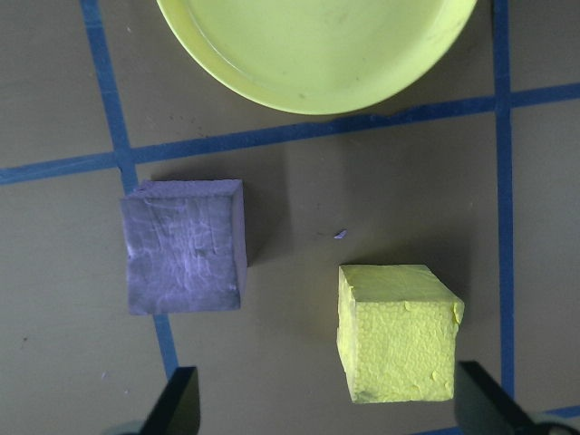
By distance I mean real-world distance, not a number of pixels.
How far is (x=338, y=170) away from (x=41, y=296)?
8.36 inches

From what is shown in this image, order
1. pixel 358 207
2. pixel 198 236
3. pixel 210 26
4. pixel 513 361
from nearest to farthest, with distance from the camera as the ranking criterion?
pixel 198 236 → pixel 210 26 → pixel 358 207 → pixel 513 361

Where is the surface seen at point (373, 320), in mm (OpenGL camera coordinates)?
(43, -55, -223)

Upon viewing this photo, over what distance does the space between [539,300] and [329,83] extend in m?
0.211

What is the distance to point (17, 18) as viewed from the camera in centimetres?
23.8

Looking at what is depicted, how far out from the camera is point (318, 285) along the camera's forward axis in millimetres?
284

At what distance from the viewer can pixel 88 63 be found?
0.246 m

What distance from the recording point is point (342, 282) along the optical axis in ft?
0.881

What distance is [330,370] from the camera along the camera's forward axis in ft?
0.984

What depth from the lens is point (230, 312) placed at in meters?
0.285

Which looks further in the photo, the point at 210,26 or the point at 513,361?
the point at 513,361

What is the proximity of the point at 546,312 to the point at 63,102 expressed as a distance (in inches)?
13.77

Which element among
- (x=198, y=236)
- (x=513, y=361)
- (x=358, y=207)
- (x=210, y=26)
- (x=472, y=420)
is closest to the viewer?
(x=472, y=420)

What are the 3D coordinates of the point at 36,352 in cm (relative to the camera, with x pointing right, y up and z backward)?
(-17.6, -9.3, -28.5)

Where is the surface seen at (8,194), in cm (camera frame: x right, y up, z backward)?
(-17.8, 1.4, -26.0)

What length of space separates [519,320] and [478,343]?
0.033 m

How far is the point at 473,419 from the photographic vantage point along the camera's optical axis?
0.130 meters

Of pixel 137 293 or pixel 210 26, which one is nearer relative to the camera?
pixel 137 293

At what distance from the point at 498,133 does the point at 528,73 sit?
40 mm

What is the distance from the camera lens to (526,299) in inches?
11.62

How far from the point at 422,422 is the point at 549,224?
0.171 metres

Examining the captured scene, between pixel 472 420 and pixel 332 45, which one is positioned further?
pixel 332 45

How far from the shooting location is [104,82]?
249 millimetres
